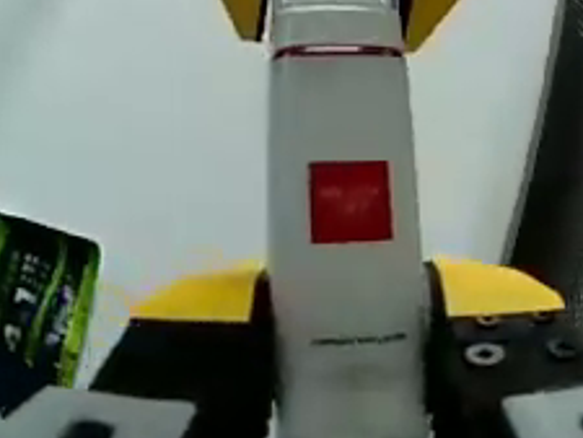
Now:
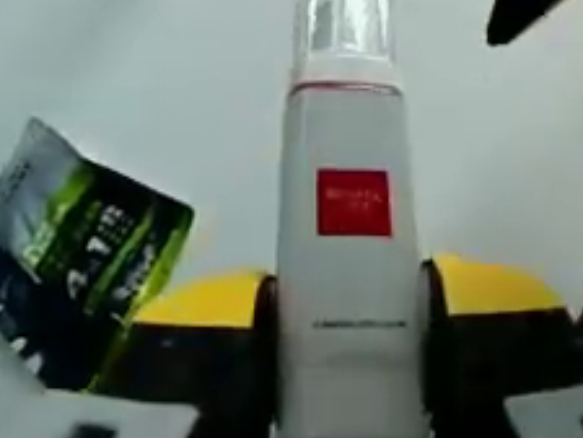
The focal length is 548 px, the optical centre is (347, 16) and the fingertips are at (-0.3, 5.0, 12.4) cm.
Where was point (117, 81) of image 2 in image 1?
[17, 127]
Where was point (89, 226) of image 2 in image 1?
[13, 278]
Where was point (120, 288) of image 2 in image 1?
[50, 335]
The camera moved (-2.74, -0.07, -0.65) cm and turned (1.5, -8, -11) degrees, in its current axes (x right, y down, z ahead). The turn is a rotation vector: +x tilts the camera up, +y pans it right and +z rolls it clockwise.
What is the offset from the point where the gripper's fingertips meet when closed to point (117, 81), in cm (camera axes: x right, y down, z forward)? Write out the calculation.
Match in image 1: (17, 127)
Lens distortion: too large to triangulate
Depth by eye ≈ 30.5 cm
Right of the camera ≈ -13.7 cm
Down from the camera ≈ 3.9 cm
From the fingertips = (right, down, depth) - fingertips = (-13.7, 3.9, 30.5) - (-0.3, 5.0, 12.4) = (-13.4, -1.1, 18.1) cm
Would closing now pinch that exact spot? no
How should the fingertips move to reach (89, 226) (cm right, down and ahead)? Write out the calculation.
Match in image 1: (13, 278)
Lens distortion: too large to triangulate
Depth by eye ≈ 23.6 cm
Right of the camera ≈ -12.8 cm
Down from the camera ≈ 10.4 cm
From the fingertips = (right, down, depth) - fingertips = (-12.8, 10.4, 23.6) - (-0.3, 5.0, 12.4) = (-12.5, 5.4, 11.2) cm
Would closing now pinch that exact spot? no
